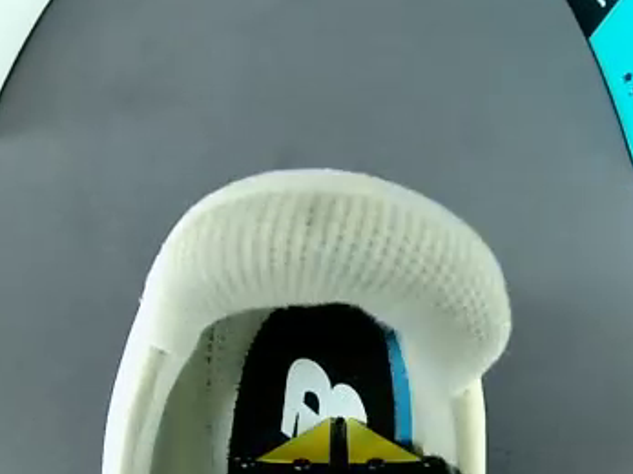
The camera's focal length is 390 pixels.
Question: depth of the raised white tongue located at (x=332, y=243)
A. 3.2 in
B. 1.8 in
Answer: A

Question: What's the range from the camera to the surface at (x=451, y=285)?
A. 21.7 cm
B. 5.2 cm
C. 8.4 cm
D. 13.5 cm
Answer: C

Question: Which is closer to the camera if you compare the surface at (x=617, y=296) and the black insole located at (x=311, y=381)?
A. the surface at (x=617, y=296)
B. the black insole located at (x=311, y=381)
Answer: B

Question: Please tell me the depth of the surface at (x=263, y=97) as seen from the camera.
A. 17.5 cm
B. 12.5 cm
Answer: A

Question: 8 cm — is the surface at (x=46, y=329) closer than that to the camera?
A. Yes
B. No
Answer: B

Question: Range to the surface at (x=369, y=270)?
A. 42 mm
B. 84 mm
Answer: B

